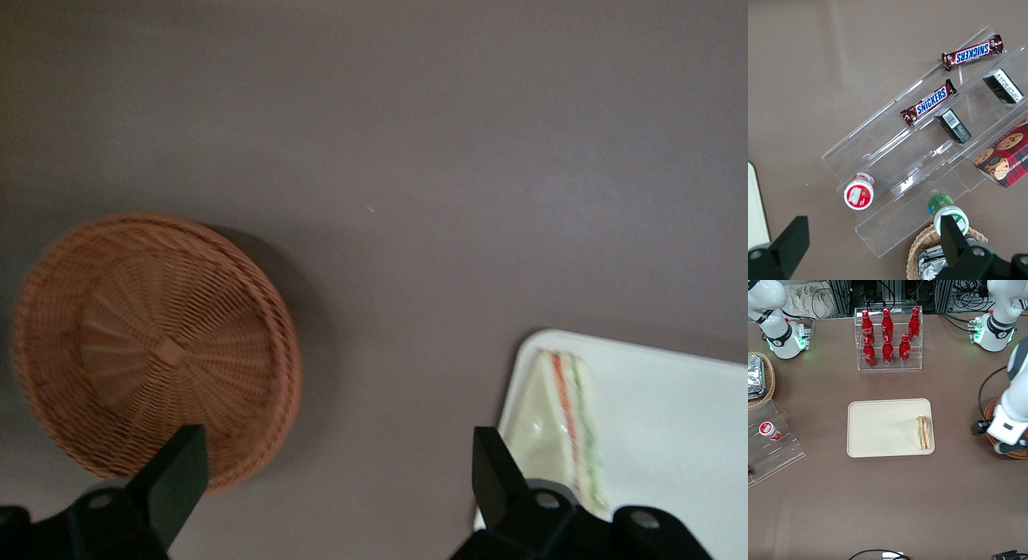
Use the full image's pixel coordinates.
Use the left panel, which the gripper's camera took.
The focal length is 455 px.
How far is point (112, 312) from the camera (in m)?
0.48
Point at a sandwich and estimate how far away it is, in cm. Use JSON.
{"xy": [567, 433], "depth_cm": 45.0}
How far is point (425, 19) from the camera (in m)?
0.41
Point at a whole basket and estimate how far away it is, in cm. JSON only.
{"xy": [153, 343], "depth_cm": 47.8}
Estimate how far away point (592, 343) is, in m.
0.46
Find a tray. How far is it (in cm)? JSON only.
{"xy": [678, 433], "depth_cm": 46.8}
